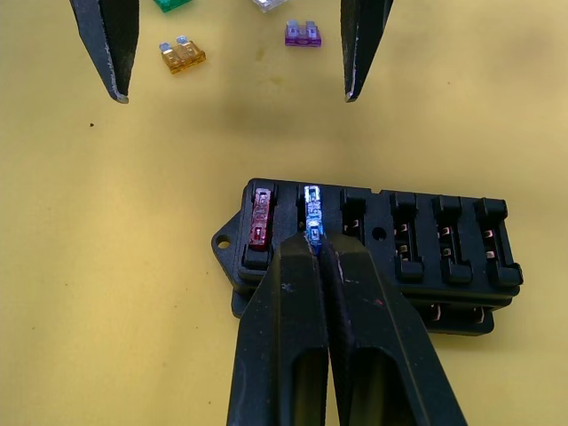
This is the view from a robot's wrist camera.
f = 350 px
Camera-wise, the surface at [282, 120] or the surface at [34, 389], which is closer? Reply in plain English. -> The surface at [34, 389] is closer to the camera.
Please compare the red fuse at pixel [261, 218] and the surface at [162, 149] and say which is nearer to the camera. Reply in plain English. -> That's the red fuse at pixel [261, 218].
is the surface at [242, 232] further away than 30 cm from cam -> No
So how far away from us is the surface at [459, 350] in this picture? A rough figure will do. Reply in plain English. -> Approximately 12 cm.
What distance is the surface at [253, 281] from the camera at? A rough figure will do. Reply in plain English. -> That's 11 cm.
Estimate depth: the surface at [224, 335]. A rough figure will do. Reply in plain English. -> That's 12 cm.
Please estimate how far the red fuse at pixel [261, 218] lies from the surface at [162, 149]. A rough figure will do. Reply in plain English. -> Approximately 6 cm.
